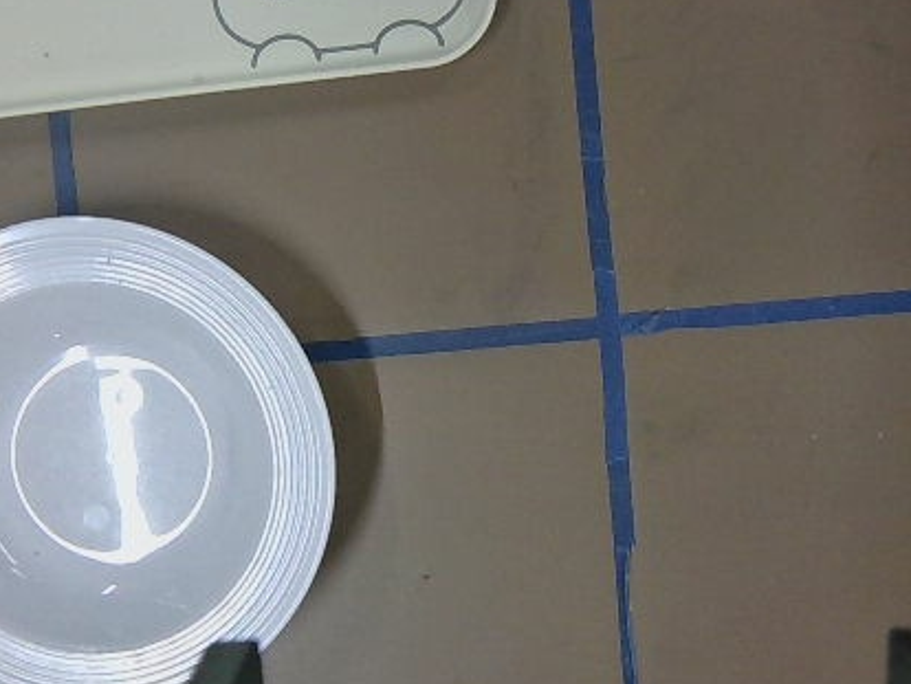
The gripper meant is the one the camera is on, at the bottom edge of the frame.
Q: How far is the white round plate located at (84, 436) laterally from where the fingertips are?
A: 20.5 cm to the left.
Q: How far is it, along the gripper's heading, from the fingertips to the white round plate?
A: 31.6 cm.
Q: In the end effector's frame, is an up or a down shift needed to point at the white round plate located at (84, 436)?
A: Down.
